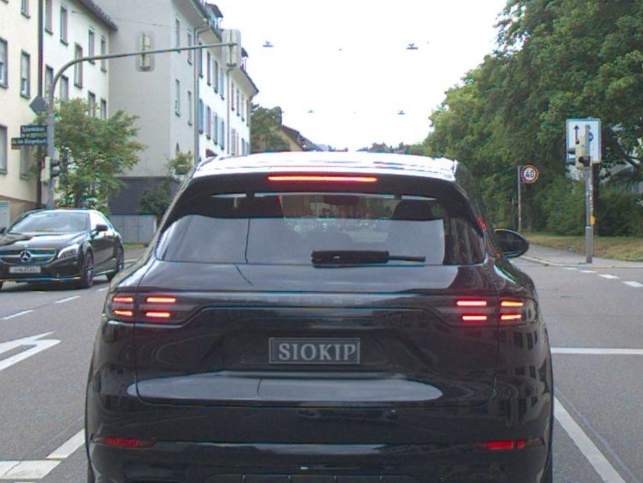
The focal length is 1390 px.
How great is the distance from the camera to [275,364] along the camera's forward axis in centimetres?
536

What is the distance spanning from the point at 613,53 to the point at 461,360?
37.7 meters

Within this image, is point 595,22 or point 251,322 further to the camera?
point 595,22

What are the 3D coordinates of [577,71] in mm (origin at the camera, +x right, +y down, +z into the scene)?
(8086, -5106, 43453)

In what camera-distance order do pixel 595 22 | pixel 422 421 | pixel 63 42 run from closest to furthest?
pixel 422 421
pixel 595 22
pixel 63 42

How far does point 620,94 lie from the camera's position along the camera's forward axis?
40668 millimetres

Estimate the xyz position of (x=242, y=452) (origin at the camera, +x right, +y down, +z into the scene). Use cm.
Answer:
(-29, 76, 533)

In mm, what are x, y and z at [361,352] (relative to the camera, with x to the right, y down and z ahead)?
(150, 399, 5298)

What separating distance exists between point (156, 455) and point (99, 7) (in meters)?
65.5

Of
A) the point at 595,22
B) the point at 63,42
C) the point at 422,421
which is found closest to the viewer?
the point at 422,421

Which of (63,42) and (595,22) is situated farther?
(63,42)

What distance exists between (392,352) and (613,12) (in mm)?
41418

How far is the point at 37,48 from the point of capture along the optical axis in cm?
5453

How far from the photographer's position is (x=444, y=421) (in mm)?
5274

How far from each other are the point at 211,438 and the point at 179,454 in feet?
0.60

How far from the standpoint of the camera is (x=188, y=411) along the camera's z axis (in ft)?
17.4

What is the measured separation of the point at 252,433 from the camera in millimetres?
5421

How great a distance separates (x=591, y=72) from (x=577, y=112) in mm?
1532

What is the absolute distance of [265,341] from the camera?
17.6ft

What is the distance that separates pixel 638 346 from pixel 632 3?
1219 inches

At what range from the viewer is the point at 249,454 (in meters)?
5.22

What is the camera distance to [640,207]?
53.4m

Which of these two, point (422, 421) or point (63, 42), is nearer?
point (422, 421)
